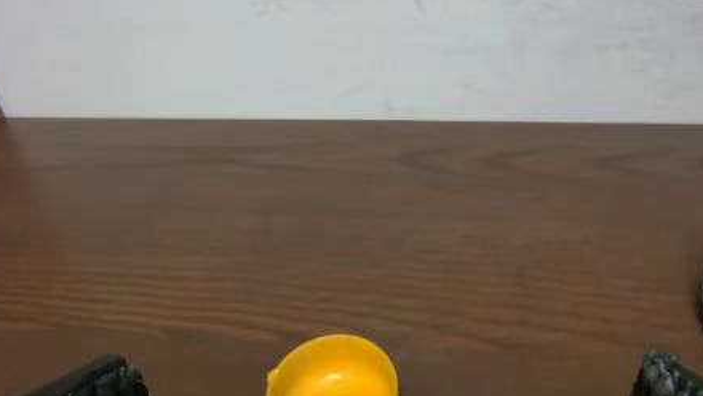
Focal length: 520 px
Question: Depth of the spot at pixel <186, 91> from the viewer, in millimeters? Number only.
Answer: 638

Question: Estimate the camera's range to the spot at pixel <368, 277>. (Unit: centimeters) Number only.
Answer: 36.8

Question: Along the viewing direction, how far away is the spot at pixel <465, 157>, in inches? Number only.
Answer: 20.4

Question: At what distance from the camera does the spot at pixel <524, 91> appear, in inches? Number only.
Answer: 22.6

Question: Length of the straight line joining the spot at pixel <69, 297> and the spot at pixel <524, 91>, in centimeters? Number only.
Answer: 47.8

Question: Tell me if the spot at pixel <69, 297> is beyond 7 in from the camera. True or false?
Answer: True.

